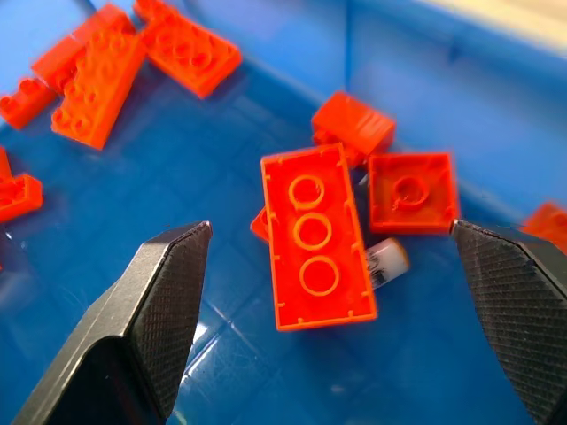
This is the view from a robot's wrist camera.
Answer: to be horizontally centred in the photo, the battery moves left.
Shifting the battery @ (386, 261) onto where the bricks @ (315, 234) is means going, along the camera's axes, 2.7 cm to the left, 1.1 cm up and 0.3 cm back.
